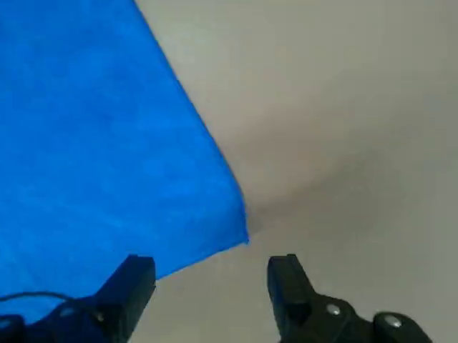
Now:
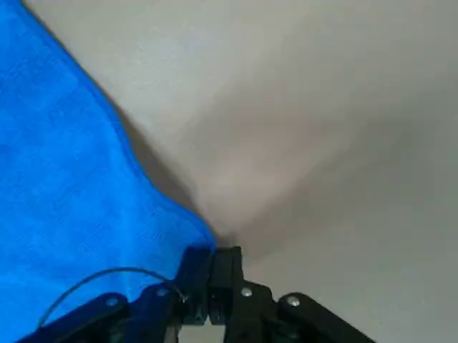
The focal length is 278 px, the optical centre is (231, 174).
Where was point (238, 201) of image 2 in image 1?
[257, 183]
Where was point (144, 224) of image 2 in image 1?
[191, 188]
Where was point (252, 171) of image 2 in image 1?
[271, 165]
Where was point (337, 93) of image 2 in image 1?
[333, 126]
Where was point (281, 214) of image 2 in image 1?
[283, 197]
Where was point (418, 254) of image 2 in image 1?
[364, 238]
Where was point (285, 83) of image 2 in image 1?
[303, 114]
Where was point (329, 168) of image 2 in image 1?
[319, 172]
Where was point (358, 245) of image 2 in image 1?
[328, 226]
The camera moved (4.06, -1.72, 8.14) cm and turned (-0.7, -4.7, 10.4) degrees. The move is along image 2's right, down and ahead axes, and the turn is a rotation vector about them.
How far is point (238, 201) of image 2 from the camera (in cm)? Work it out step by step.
Same point in image 1: (257, 183)
Lens distortion: small
With the camera's turn undone = (257, 183) rotated by (0.7, 4.7, -10.4) degrees = (281, 173)
Disparity in x = 281 − 238 = 43 px
Pixels from centre = 281 − 231 = 50 px
Depth = (focal length × move right − pixels from centre × move ahead) ÷ disparity = (278 × 4.06 − 50 × 8.14) ÷ 43 = (1128.68 − 407) ÷ 43 = 721.68 ÷ 43 = 16.8 cm
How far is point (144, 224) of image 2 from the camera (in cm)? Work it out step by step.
Same point in image 1: (191, 188)
Lens distortion: small
With the camera's turn undone = (191, 188) rotated by (0.7, 4.7, -10.4) degrees = (217, 189)
Disparity in x = 217 − 144 = 73 px
Pixels from centre = 217 − 231 = -14 px
Depth = (focal length × move right − pixels from centre × move ahead) ÷ disparity = (278 × 4.06 − (-14) × 8.14) ÷ 73 = (1128.68 − (-113.96)) ÷ 73 = 1242.64 ÷ 73 = 17.0 cm
